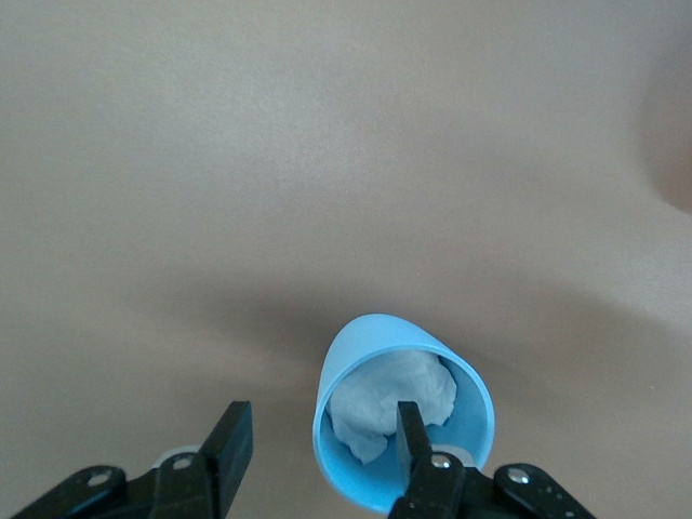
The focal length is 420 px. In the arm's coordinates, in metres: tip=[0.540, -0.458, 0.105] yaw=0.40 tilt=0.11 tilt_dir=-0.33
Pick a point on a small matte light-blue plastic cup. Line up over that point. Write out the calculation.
Small matte light-blue plastic cup: pixel (373, 486)
Spot straight below the gripper: (322, 400)
Error right in the picture: about 0.024 m
Error up in the picture: about -0.053 m
Picture right, in the arm's axes = (cos(yaw), sin(yaw)) = (cos(0.40), sin(0.40)) = (0.921, 0.389)
Picture up, in the arm's axes = (-sin(yaw), cos(yaw)) = (-0.389, 0.921)
Move = error right * picture right + error up * picture up = 0.024 * (0.921, 0.389) + (-0.053) * (-0.389, 0.921) = (0.043, -0.039) m
Target = tip + move = (0.540, -0.458) + (0.043, -0.039) = (0.583, -0.497) m
Length of the move = sqrt(0.043^2 + (-0.039)^2) = 0.058 m
Lined up to begin with (within 0.02 m)? 0.058 >= 0.02, so no
